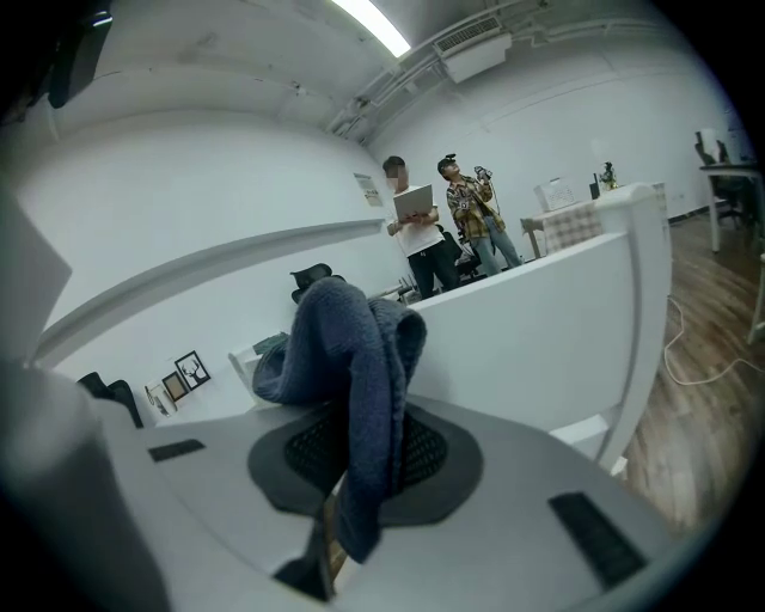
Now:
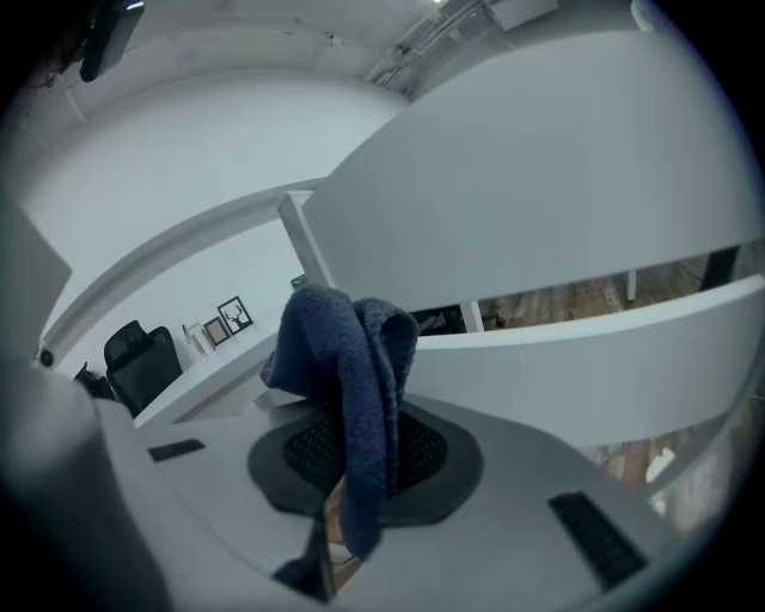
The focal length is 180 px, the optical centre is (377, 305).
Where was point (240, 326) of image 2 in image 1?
[198, 382]
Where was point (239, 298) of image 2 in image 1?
[196, 352]
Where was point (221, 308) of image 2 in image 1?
[179, 363]
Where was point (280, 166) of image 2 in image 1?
[237, 220]
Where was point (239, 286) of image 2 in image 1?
[196, 341]
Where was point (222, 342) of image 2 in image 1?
[181, 398]
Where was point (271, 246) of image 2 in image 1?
[227, 301]
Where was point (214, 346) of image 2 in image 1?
[173, 401]
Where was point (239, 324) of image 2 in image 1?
[197, 379]
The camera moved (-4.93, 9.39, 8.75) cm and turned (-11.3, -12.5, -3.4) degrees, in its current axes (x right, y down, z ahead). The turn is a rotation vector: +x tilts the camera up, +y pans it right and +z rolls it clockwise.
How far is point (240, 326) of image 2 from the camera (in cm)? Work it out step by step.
Match in image 1: (198, 382)
Lens distortion: too large to triangulate
Depth by eye: about 99.2 cm
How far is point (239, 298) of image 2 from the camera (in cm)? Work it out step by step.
Match in image 1: (196, 352)
Lens distortion: too large to triangulate
Depth by eye: about 98.9 cm
